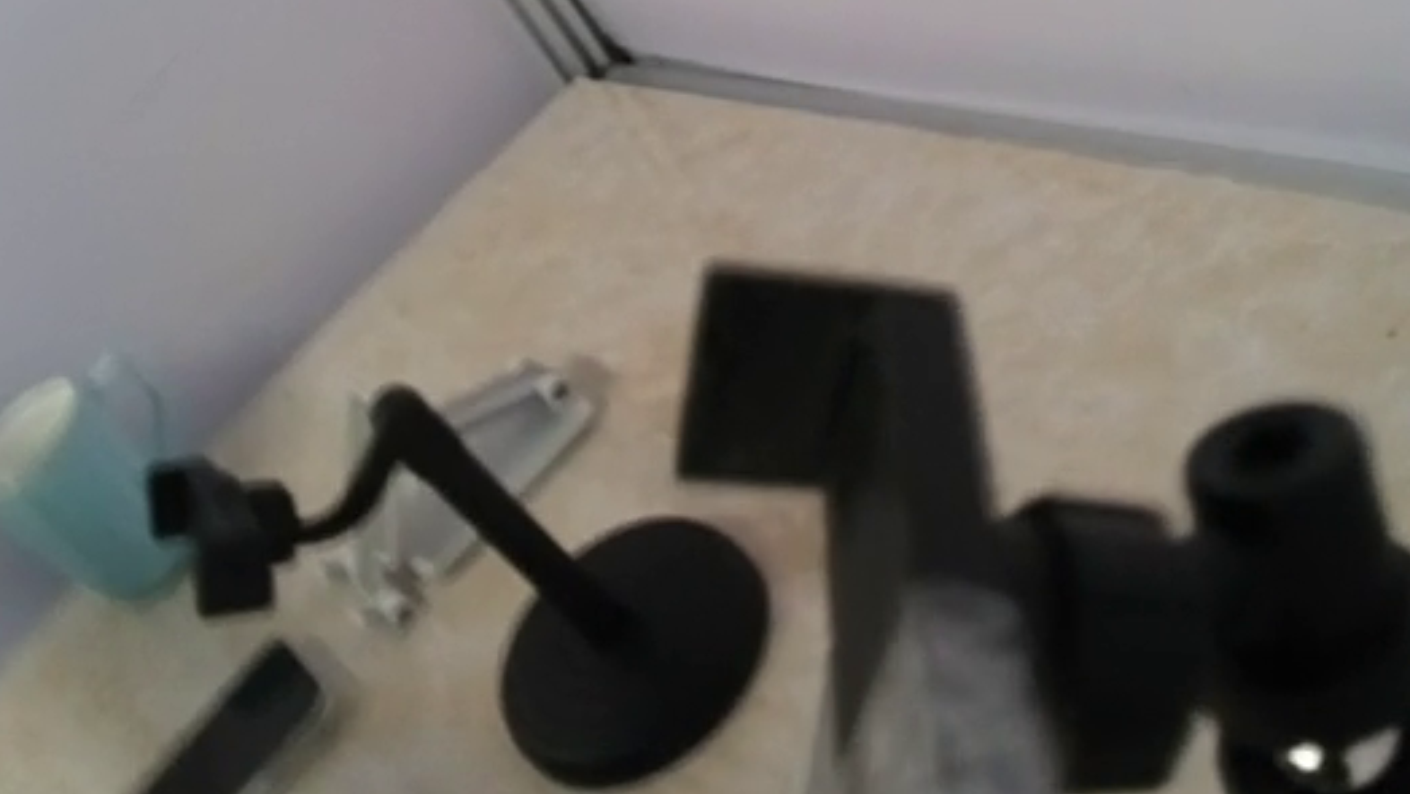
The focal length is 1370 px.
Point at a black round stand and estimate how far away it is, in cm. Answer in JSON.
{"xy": [598, 711], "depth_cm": 47.6}
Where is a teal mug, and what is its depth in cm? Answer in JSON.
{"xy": [55, 469], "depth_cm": 63.9}
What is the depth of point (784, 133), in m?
0.743
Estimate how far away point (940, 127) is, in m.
0.685
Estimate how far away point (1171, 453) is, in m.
0.458
